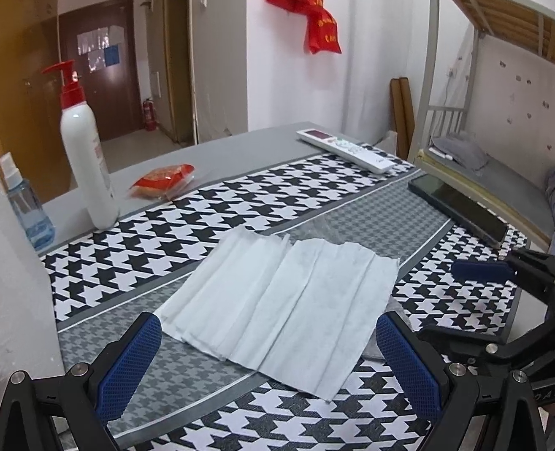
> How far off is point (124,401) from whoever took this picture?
0.062 m
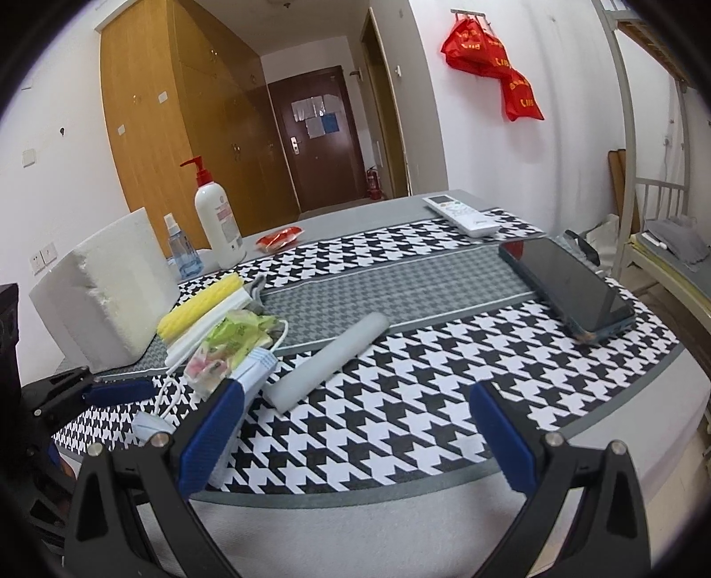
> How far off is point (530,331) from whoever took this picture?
0.178 m
